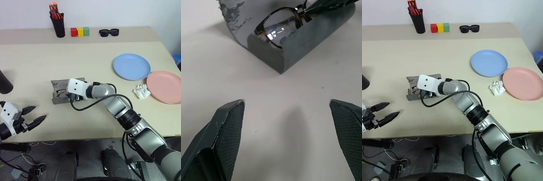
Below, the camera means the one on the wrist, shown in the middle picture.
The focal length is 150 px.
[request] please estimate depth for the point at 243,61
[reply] 16.1 centimetres.
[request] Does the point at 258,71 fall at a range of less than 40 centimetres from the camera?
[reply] Yes.
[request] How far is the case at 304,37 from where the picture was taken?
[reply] 15.0 centimetres.
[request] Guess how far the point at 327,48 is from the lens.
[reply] 17.5 centimetres.
